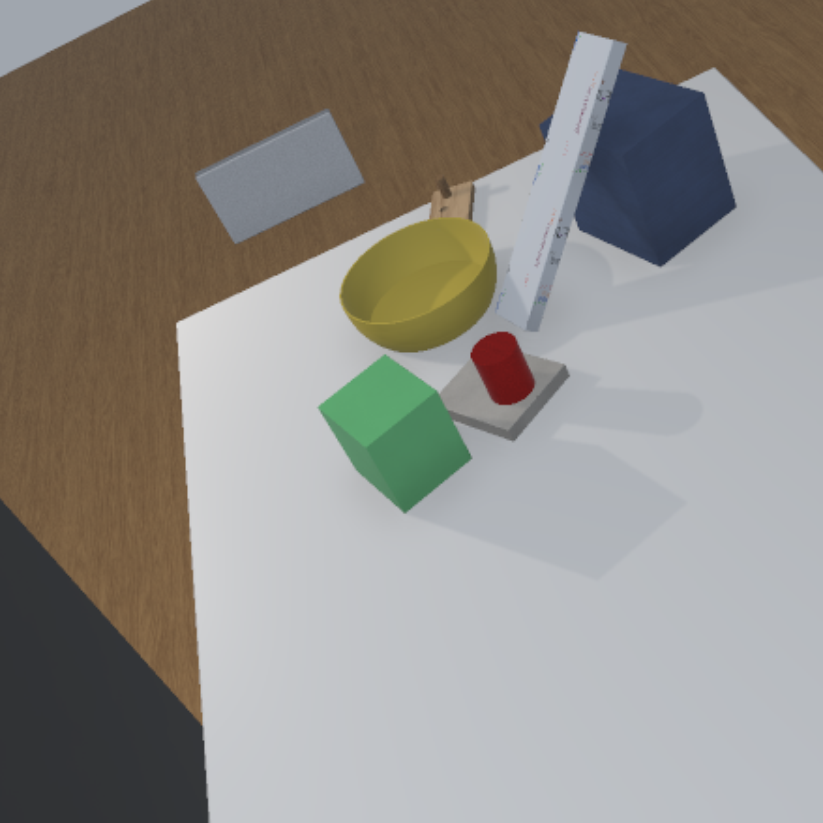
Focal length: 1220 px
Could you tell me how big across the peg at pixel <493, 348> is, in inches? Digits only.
1.5

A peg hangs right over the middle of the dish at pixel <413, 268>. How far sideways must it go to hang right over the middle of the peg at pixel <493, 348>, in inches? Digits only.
7.0

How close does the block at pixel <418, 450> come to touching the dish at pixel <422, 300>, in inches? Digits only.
3.0

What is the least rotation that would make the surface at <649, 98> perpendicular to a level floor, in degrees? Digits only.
90

